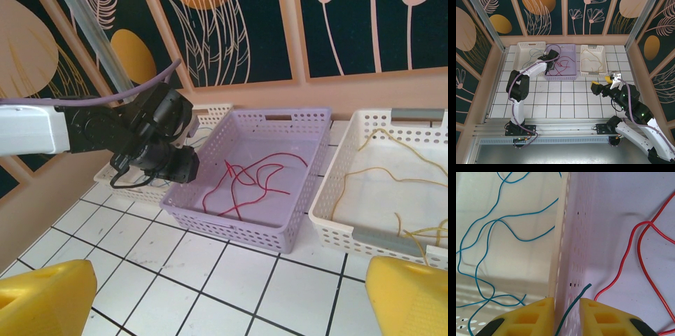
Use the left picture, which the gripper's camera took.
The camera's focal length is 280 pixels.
gap fingertips the lilac basket near (230, 221) = 36.0 cm
